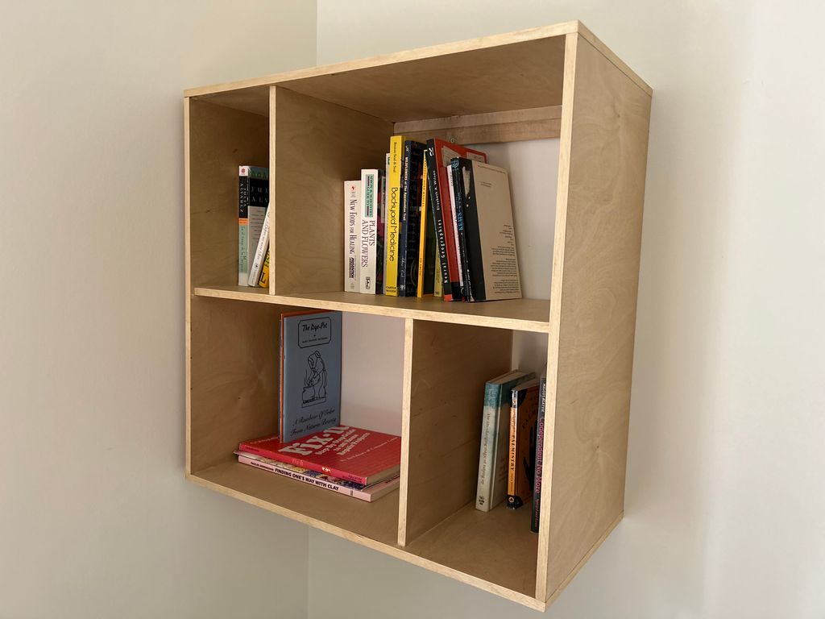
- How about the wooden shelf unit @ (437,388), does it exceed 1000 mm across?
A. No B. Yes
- A. No
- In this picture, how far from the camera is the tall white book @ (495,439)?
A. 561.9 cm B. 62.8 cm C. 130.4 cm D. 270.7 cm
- C. 130.4 cm
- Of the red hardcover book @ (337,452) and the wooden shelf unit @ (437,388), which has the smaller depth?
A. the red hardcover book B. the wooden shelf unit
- B. the wooden shelf unit
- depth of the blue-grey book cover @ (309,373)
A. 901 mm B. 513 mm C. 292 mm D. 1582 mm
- D. 1582 mm
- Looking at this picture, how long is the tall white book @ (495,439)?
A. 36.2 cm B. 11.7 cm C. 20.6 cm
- C. 20.6 cm
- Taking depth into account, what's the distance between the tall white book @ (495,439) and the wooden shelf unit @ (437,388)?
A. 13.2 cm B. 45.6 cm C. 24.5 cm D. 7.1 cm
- A. 13.2 cm
